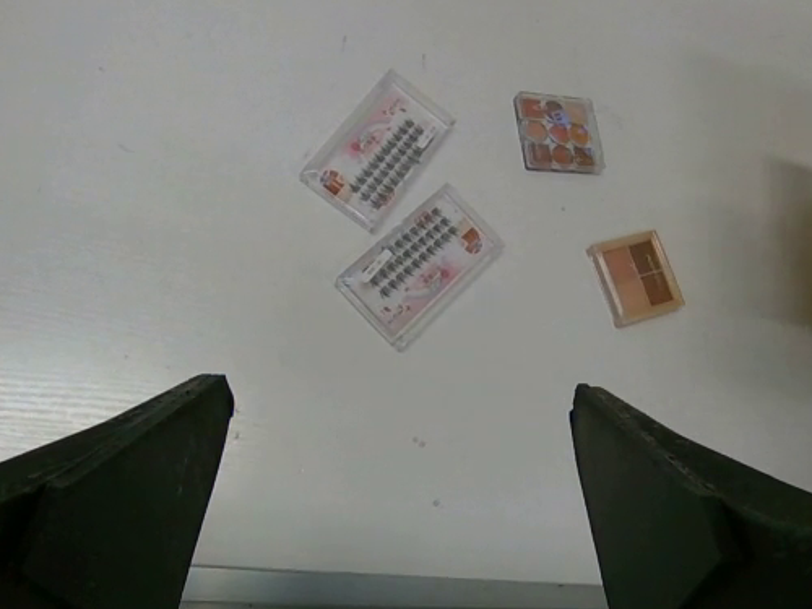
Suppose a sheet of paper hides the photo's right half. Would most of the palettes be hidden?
yes
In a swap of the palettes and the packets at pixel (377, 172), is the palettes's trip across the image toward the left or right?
left
